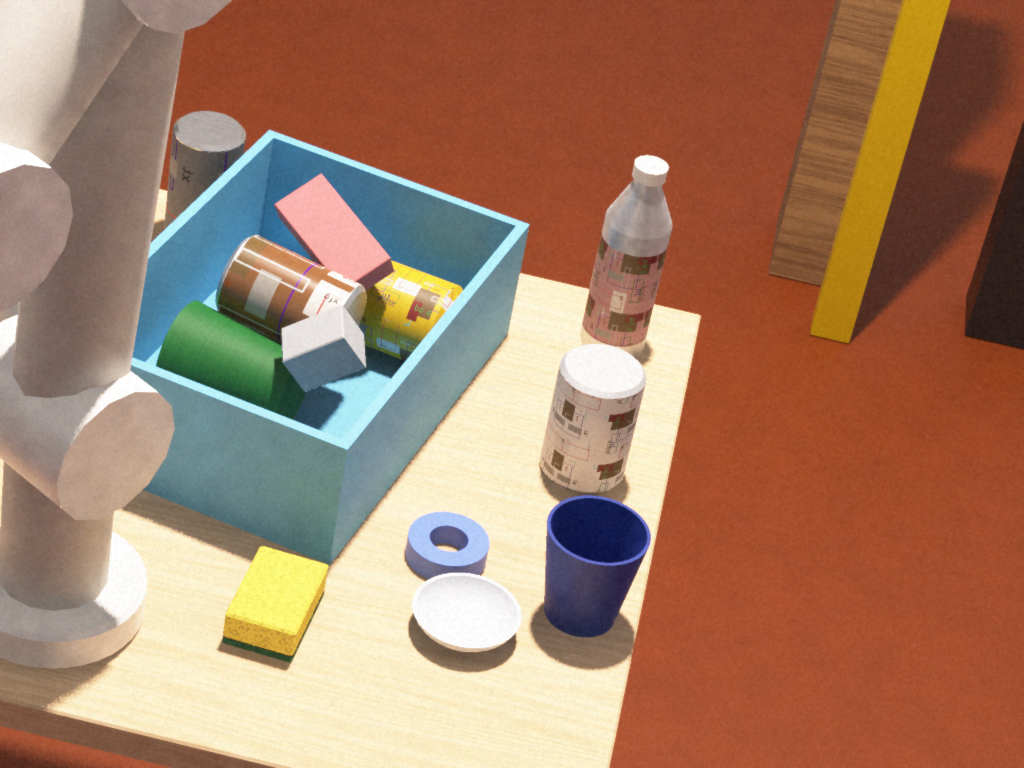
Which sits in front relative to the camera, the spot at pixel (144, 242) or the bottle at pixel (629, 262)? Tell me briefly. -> Looks like the spot at pixel (144, 242).
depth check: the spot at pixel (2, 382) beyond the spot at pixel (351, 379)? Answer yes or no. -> No
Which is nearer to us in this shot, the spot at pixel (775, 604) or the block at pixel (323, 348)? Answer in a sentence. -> Pretty sure it's the block at pixel (323, 348).
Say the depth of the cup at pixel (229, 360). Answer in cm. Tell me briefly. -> 210 cm.
